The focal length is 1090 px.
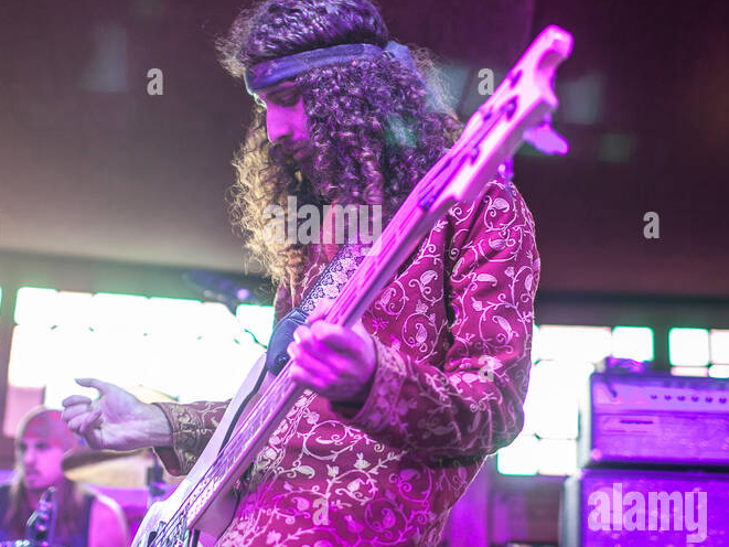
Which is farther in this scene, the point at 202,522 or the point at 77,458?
the point at 77,458

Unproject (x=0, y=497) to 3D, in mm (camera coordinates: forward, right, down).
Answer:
(6186, -2102, 1296)

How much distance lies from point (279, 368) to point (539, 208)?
22.1 feet

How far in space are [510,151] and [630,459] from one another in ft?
8.99

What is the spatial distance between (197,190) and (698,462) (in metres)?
4.92

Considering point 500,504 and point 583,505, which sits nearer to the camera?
point 583,505

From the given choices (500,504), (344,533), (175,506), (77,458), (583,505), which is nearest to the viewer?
(344,533)

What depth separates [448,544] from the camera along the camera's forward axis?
852 cm

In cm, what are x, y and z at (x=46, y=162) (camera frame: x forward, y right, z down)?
(762, -225, -79)

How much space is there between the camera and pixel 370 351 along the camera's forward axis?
3.99ft

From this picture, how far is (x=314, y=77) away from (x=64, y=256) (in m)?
7.41

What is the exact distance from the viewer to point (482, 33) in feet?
22.0

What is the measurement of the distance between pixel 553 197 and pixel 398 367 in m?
6.92

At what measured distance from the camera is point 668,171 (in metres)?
7.65

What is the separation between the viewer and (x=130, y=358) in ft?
28.3

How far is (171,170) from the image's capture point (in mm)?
7720

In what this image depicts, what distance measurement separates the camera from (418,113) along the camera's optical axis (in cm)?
180

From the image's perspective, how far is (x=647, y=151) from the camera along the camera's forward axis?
753 cm

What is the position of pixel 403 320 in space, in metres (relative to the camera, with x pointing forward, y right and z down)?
(1.51, 0.05, 0.07)

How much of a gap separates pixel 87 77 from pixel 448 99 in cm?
544

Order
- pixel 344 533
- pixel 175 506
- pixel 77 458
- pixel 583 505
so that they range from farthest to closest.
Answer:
1. pixel 77 458
2. pixel 583 505
3. pixel 175 506
4. pixel 344 533

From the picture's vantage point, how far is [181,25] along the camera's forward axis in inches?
264

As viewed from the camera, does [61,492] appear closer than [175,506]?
No
